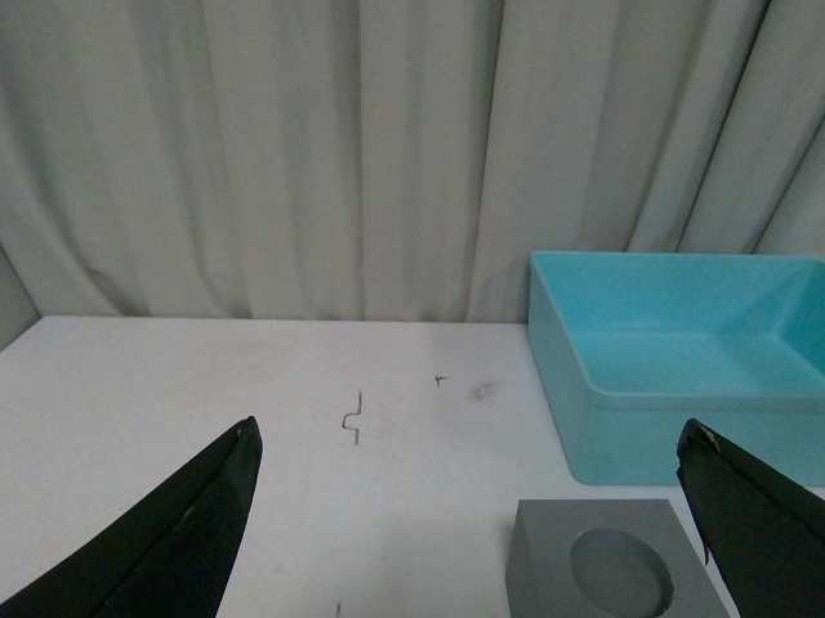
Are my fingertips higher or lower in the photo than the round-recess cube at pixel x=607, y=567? higher
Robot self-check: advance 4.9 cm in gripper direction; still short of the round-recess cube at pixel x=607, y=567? yes
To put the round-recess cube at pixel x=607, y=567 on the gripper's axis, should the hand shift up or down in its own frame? down
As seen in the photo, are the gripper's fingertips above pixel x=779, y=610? yes
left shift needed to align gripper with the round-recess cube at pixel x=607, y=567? no
